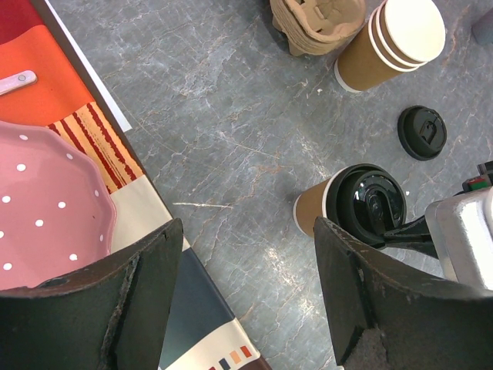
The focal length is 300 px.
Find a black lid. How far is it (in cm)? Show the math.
Location: (421, 129)
Edges: (415, 106), (429, 159)
Size in pixels = √((429 - 415)² + (159 - 106)²) = 55 px
Actual size ≈ 8.4 cm
Distance = focal length · actual size / size in pixels = 300 · 8.4 / 55 = 45.8 cm
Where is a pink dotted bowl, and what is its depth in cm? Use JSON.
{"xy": [57, 207], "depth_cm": 29.0}
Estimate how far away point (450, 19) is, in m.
0.547
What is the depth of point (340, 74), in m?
0.432
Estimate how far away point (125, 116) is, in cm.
33.4
